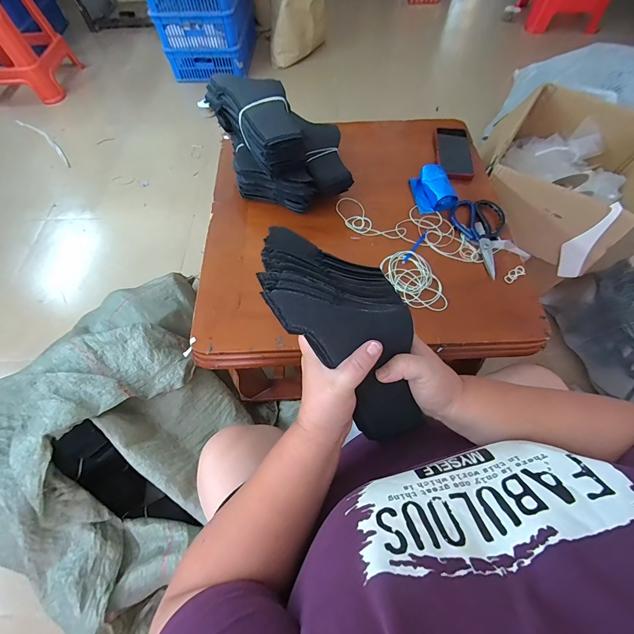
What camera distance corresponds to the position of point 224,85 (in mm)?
573

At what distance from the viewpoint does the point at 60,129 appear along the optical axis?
153.1 cm

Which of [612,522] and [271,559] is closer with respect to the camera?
[612,522]

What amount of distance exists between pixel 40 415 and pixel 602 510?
36.08 inches

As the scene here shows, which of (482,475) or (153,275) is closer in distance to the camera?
(482,475)

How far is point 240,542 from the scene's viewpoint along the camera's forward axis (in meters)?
0.274

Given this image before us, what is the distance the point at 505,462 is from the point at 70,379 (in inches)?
32.70

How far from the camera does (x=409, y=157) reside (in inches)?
28.50

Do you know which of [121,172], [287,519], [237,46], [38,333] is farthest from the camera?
[237,46]

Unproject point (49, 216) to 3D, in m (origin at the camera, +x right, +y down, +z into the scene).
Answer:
(-1.080, -0.406, 1.263)

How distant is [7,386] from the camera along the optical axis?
0.808m

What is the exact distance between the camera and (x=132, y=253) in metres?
1.171

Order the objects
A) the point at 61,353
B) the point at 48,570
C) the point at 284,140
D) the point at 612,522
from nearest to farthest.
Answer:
the point at 612,522, the point at 284,140, the point at 48,570, the point at 61,353

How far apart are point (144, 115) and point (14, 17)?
942mm

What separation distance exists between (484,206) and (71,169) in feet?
5.524

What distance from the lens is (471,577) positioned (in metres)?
0.195

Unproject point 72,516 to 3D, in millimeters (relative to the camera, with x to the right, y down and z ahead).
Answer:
(-500, 409, 640)

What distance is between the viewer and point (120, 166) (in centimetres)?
139.8

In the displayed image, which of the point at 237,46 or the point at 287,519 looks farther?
the point at 237,46

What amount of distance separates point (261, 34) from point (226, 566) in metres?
2.643

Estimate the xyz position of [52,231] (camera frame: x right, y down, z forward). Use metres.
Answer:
(-1.030, -0.335, 1.218)

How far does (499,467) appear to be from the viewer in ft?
0.852

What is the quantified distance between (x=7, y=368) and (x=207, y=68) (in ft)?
5.570
